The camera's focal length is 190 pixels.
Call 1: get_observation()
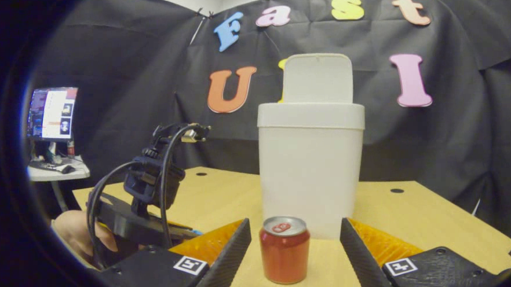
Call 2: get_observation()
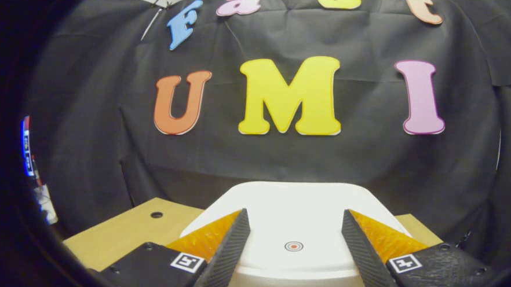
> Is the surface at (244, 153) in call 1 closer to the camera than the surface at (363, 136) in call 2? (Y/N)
N
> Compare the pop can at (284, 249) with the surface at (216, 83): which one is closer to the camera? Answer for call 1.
pop can at (284, 249)
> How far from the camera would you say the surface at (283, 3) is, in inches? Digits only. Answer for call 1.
34.9
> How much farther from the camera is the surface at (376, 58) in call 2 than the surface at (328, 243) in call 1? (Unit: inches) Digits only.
7.1
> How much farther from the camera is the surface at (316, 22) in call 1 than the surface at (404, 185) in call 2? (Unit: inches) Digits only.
12.4
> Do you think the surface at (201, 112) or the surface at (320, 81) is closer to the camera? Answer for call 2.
surface at (320, 81)
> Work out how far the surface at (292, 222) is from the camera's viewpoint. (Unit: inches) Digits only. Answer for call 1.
8.6
